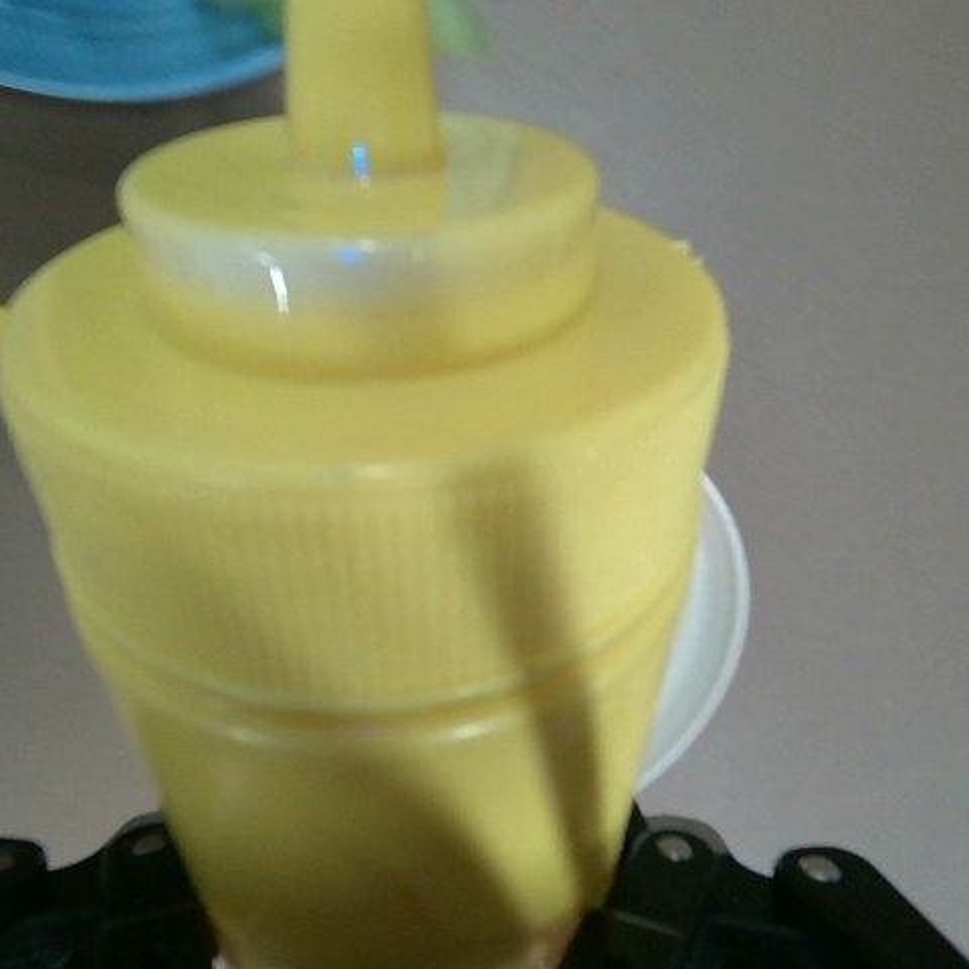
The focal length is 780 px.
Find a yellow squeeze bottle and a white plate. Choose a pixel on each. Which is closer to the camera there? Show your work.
Yellow squeeze bottle: pixel (360, 418), depth ≈ 9.9 cm
White plate: pixel (707, 644), depth ≈ 31.2 cm
Compare the depths: 9.9 < 31.2
Answer: yellow squeeze bottle
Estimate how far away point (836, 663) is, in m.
0.35
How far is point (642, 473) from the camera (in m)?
0.26
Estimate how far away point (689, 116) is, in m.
0.25
